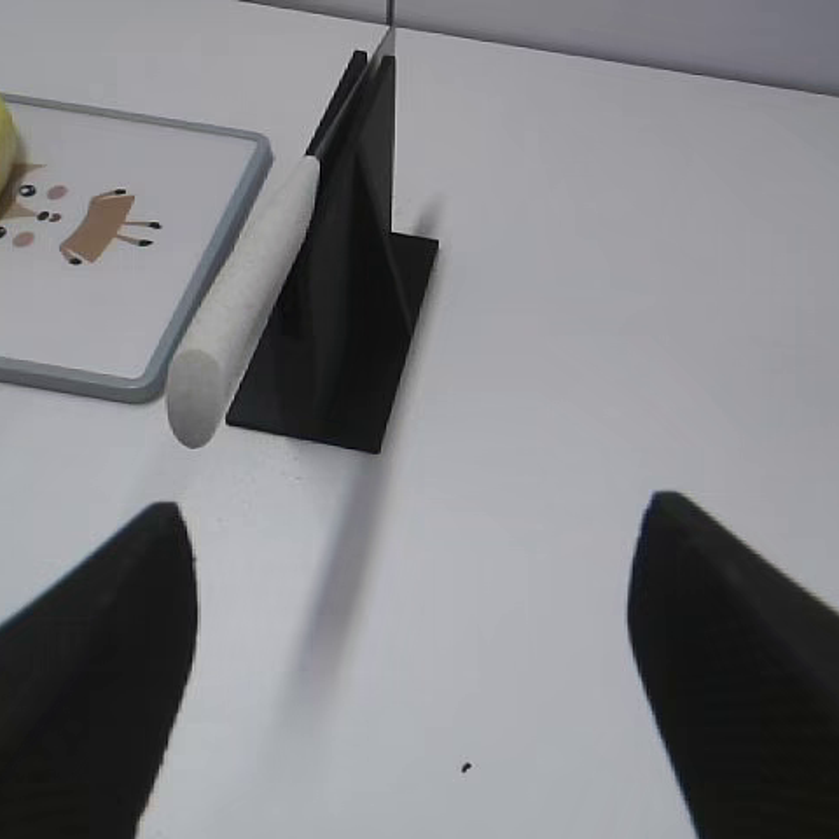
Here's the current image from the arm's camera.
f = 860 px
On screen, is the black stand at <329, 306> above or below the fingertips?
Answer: above
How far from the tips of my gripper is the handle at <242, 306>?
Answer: approx 166 millimetres
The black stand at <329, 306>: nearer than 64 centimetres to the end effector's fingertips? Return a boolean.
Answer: true
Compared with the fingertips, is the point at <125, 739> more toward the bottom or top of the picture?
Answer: bottom
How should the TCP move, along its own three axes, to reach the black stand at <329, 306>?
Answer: left: 35 millimetres; down: 52 millimetres; forward: 263 millimetres
